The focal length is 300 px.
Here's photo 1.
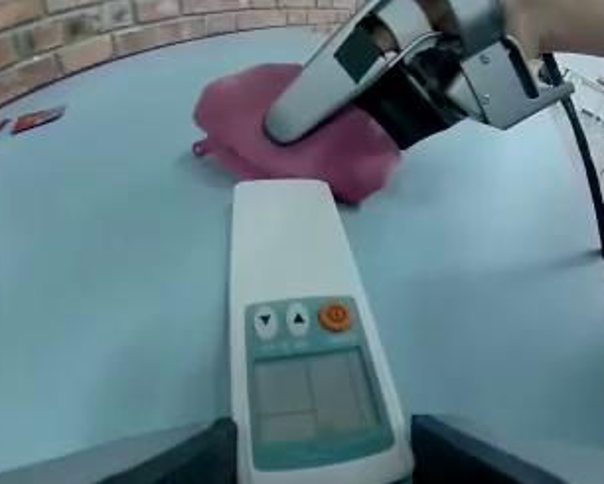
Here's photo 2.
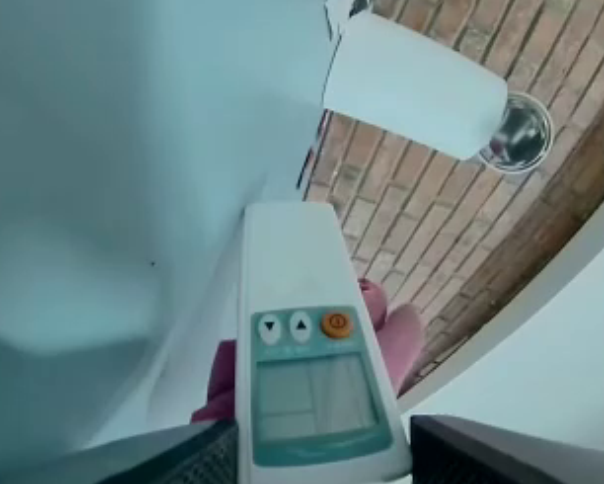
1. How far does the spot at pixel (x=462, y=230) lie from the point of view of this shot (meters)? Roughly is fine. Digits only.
0.70
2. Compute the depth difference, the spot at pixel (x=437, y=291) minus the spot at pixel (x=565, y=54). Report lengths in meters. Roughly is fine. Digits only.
0.41
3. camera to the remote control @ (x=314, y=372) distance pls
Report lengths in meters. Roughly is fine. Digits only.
0.09
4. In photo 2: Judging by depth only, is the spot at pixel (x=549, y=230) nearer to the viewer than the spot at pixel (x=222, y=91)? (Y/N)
N
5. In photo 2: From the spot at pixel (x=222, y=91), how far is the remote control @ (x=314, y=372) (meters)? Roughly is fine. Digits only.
0.10
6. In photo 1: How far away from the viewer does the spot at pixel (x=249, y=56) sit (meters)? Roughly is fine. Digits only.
0.50
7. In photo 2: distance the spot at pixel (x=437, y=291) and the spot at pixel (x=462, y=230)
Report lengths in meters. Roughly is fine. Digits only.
0.22
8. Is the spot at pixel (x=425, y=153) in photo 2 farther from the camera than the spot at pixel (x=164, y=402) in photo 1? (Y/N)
Y
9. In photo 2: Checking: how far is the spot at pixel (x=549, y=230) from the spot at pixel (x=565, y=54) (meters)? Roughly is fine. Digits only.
0.43
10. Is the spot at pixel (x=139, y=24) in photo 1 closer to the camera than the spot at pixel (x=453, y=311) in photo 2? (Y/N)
Y
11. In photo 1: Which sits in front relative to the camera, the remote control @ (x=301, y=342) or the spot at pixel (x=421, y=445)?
spot at pixel (x=421, y=445)
